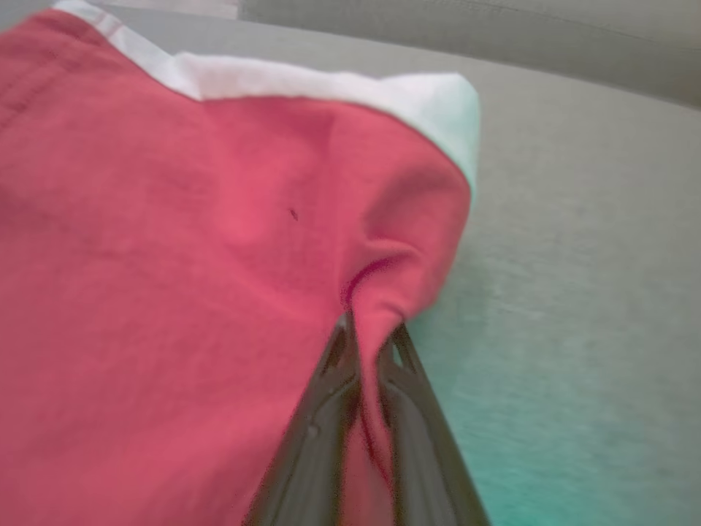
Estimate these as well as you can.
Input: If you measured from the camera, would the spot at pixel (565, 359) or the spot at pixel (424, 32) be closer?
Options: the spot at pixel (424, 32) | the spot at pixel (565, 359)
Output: the spot at pixel (565, 359)
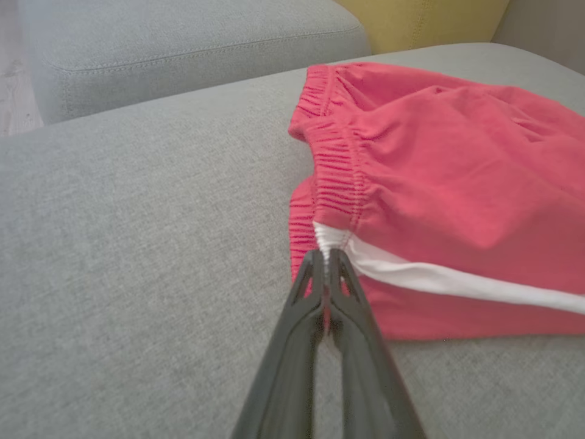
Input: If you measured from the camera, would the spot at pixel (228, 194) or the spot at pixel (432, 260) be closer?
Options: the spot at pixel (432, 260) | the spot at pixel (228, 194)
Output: the spot at pixel (432, 260)
